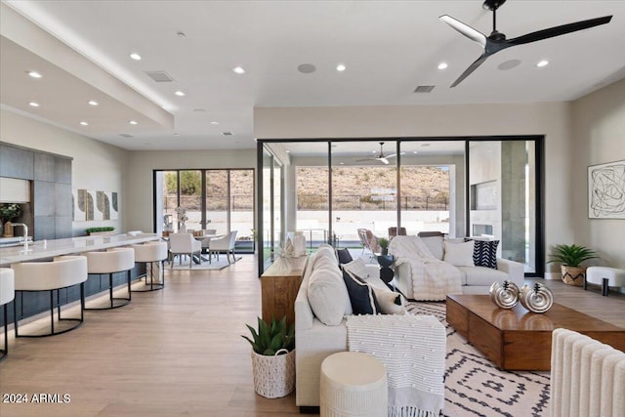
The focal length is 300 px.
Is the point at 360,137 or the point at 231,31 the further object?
the point at 360,137

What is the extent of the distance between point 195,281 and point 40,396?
3553mm

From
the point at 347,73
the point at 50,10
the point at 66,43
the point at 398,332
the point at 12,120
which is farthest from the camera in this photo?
the point at 12,120

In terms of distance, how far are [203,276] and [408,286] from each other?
411 centimetres

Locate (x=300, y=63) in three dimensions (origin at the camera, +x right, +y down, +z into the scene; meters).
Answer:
(-0.17, -1.98, 4.06)

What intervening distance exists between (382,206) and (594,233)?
11.9 feet

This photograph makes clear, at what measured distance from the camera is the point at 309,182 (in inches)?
251

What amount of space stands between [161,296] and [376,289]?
3808 mm

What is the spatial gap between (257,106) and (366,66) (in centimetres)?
240

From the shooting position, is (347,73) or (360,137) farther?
(360,137)

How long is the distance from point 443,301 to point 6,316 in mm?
5003

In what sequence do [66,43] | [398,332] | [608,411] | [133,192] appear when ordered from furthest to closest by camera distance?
1. [133,192]
2. [66,43]
3. [398,332]
4. [608,411]

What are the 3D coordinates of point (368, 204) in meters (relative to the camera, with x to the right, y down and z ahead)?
(1.19, -0.08, 6.27)

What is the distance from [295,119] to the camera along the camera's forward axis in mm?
5762

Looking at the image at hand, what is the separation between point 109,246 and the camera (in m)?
4.30

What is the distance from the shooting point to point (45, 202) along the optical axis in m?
6.33

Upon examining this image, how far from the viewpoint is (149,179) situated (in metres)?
9.41

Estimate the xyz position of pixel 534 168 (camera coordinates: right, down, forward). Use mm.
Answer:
(4361, -786, 5809)

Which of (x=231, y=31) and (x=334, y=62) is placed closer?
(x=231, y=31)

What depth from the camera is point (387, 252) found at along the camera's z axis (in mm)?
4996

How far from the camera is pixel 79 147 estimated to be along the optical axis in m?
7.41

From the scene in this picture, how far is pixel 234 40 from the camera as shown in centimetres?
345

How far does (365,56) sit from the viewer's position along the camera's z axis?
152 inches
